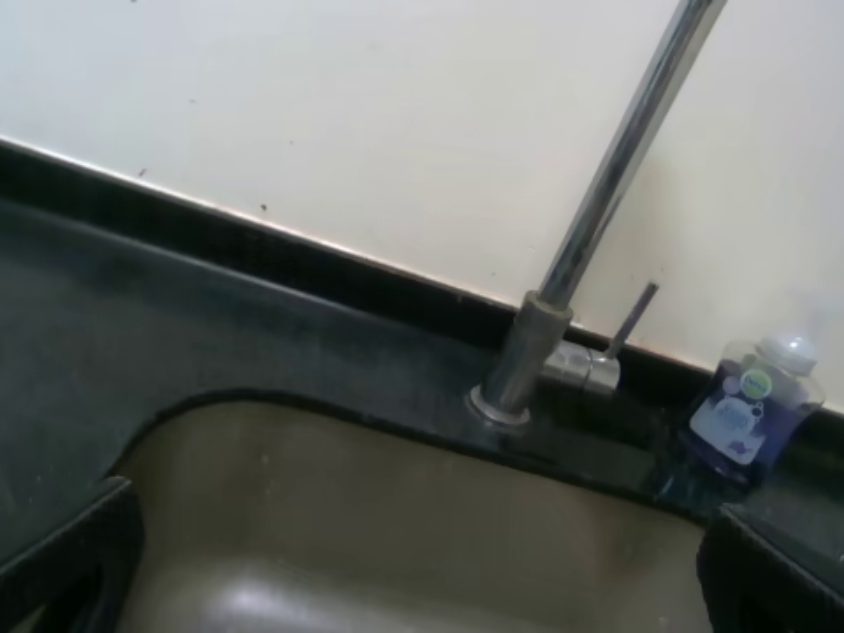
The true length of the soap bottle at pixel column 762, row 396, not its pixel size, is 123 millimeters.
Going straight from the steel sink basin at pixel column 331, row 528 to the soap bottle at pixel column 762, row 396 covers 337 millimeters.
